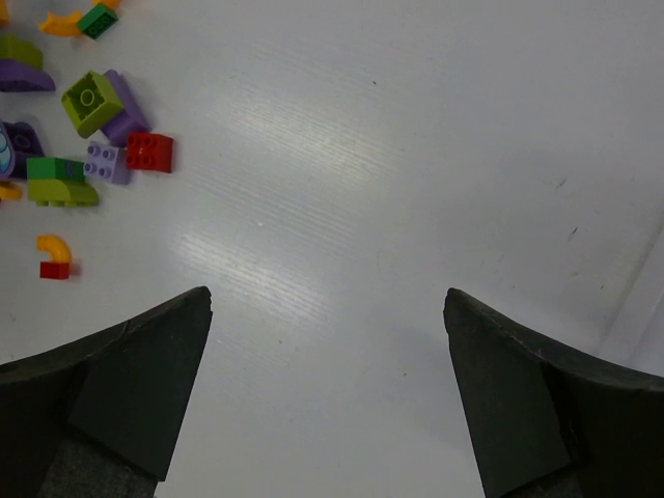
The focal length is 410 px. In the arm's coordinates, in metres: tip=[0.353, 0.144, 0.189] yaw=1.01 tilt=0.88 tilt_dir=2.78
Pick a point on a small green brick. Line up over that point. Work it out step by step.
Small green brick: at (100, 18)
Spot straight below the gripper: (389, 266)
Gap right in the image ≈ -0.253 m
Gap up in the image ≈ 0.217 m
Image right, in the arm's axes = (cos(yaw), sin(yaw)) = (cos(1.01), sin(1.01)) = (0.532, 0.847)
Image up, in the arm's axes = (-sin(yaw), cos(yaw)) = (-0.847, 0.532)
Move = gap right × image right + gap up × image up = -0.253 × (0.532, 0.847) + 0.217 × (-0.847, 0.532) = (-0.318, -0.099) m
Target = tip + move = (0.353, 0.144) + (-0.318, -0.099) = (0.035, 0.045) m
Length of the move = √((-0.318)² + (-0.099)²) = 0.333 m
Lined up to begin with (within 0.02 m)? 0.333 ≥ 0.02, so no
